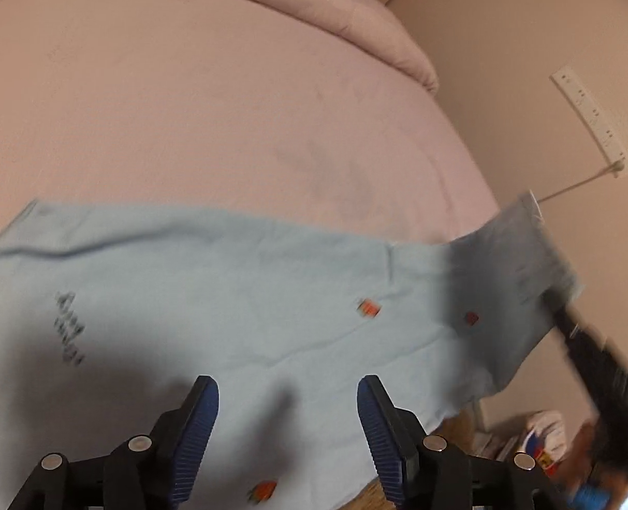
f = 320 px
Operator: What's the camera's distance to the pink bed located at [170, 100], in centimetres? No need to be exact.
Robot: About 21 cm
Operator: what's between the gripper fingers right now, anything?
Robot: nothing, gripper is open
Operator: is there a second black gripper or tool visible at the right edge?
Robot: yes, a blurry black one
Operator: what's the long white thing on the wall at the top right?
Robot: a power strip
